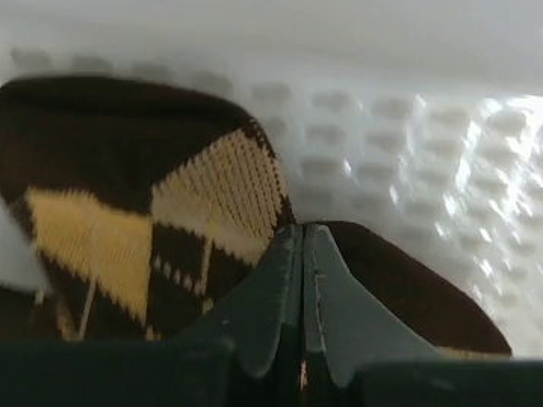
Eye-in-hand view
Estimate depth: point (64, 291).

Maybe 17.9cm.

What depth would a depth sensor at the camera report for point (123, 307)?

Somewhere near 17.9cm.

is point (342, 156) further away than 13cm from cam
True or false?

true

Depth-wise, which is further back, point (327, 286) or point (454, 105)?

Point (454, 105) is further.

